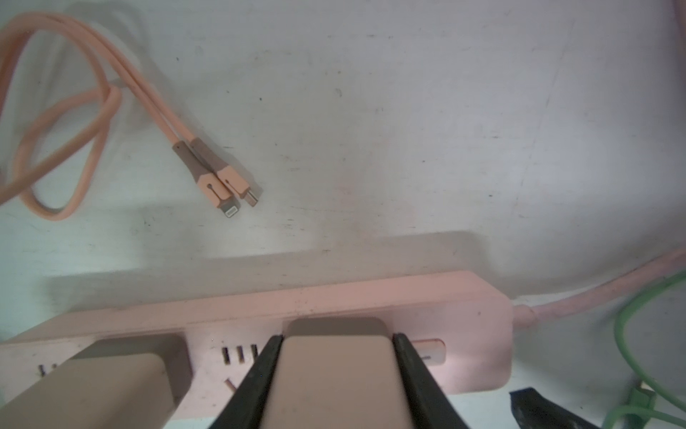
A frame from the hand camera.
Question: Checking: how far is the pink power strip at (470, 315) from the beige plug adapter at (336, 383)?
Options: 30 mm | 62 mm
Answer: 62 mm

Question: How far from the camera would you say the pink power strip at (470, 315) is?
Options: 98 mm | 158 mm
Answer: 98 mm

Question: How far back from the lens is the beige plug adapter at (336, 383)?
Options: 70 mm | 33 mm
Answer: 70 mm

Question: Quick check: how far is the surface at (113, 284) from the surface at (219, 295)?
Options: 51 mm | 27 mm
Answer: 51 mm

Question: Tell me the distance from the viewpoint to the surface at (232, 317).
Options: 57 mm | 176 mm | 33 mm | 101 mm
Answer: 101 mm

